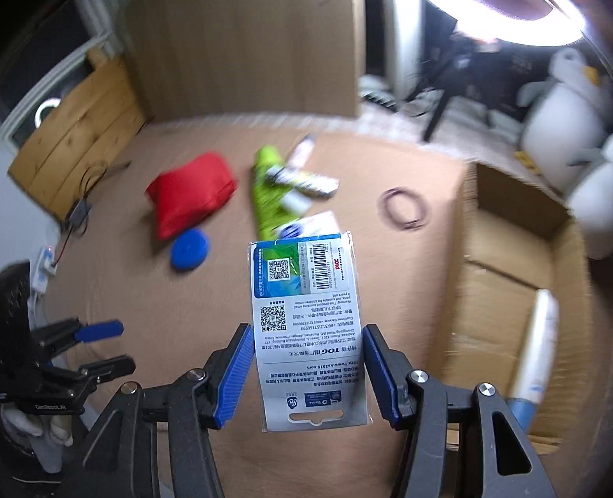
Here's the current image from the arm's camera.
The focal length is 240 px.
what is distance of the open cardboard box at (x=496, y=304) to the camera
Approx. 180 mm.

When you look at this picture and think about how far things are from the camera, which would you say is nearer, point (x=281, y=75) or point (x=419, y=163)?
Point (x=419, y=163).

Find the depth of the flat white card packet at (x=305, y=308).
Approx. 118 mm.

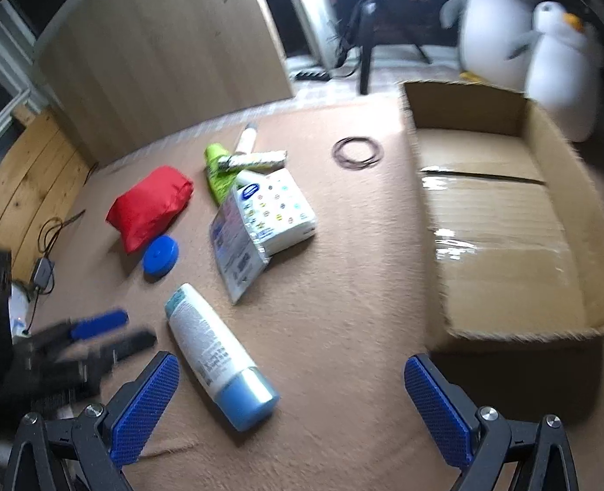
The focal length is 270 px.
what is distance of the green tube at (x=218, y=171) to the camera
Approx. 316 mm.

When you look at this picture and think about how far things are from the camera, which would you say is nearer, the blue round disc at (x=161, y=256) or the flat printed packet at (x=237, y=249)?
The flat printed packet.

Find the depth of point (x=188, y=115).
Approx. 444 mm.

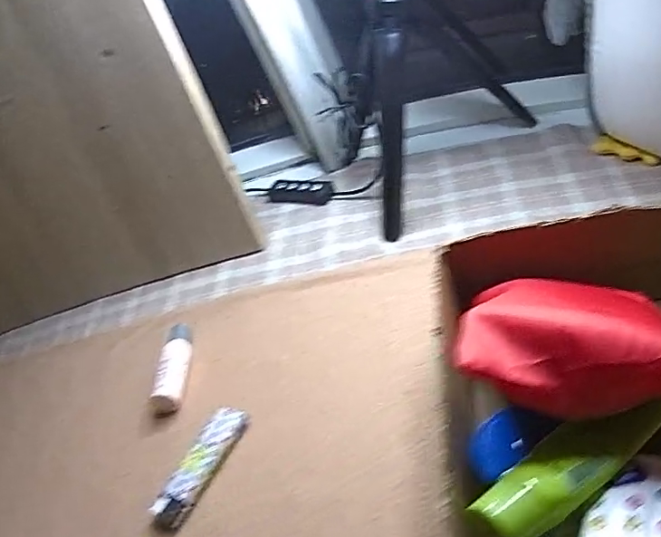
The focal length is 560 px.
what is distance of the mat at (x=320, y=511) to the camera
Approx. 273 mm.

When you look at this picture and think about how far things are from the camera, which would you say is nearer, the red pouch at (x=573, y=348) or point (x=454, y=271)?
The red pouch at (x=573, y=348).

Find the depth of point (x=626, y=273).
Approx. 289 mm.

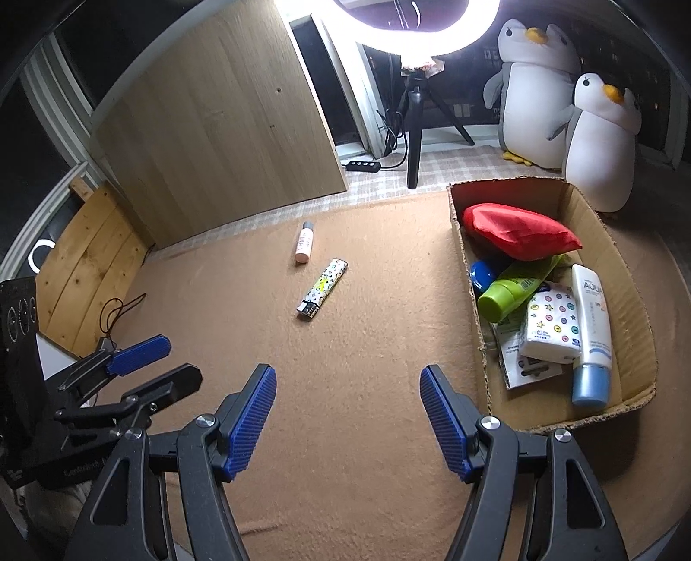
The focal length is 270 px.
what is distance of point (x=435, y=404) to the camera
Approx. 96 mm.

When you look at this picture and think about how far things are from the camera, which would you say is nearer, the patterned lighter at (x=322, y=290) or point (x=292, y=490)?
Point (x=292, y=490).

Find the depth of point (x=435, y=216).
Approx. 333 mm.

